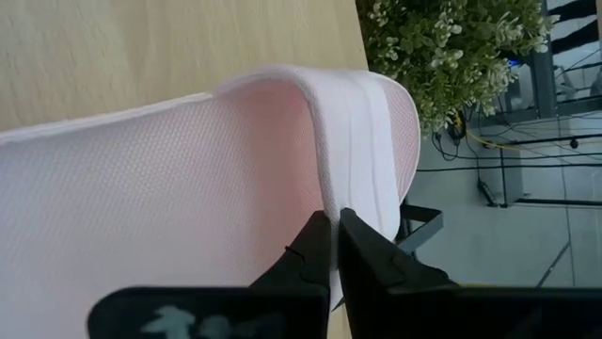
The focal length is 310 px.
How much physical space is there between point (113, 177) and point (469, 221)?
2.631 metres

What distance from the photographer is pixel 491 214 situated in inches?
99.96

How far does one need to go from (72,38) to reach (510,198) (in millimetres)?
3070

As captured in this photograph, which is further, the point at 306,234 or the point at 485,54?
the point at 485,54

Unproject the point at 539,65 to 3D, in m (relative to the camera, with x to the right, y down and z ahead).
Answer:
(1.588, -0.709, 2.017)

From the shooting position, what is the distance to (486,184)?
8.005 ft

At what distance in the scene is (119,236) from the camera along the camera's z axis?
11.8 centimetres

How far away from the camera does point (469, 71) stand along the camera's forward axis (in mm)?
246

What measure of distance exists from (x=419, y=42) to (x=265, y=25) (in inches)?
5.18

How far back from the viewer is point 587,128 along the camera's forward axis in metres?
2.173

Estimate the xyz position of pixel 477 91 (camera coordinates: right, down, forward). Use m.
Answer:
(0.156, -0.071, 0.270)

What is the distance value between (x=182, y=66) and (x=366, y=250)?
111 millimetres

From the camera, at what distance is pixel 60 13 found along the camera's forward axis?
108mm

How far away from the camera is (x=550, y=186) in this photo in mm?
2607

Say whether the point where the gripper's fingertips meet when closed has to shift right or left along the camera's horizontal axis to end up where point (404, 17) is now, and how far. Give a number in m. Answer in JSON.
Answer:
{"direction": "right", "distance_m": 0.069}

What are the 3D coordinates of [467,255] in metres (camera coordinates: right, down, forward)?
(1.256, 0.642, 2.307)

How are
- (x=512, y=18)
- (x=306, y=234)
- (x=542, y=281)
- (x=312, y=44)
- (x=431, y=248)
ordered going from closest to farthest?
(x=306, y=234)
(x=312, y=44)
(x=512, y=18)
(x=431, y=248)
(x=542, y=281)

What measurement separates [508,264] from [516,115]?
4.518 ft

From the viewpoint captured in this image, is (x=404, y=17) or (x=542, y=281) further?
(x=542, y=281)

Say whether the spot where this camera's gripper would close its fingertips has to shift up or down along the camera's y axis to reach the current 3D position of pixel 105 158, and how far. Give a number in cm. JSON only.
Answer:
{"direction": "up", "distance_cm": 2.3}

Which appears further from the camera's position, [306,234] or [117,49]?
[117,49]

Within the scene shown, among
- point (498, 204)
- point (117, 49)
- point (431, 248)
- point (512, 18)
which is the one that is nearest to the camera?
point (117, 49)

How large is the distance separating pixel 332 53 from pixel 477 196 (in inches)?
103.46

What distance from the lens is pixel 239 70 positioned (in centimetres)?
14.8

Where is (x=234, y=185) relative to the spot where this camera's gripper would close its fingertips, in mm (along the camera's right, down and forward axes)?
(-42, -12, 32)

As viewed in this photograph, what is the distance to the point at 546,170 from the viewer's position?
2593 mm

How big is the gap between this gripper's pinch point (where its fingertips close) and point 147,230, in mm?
75
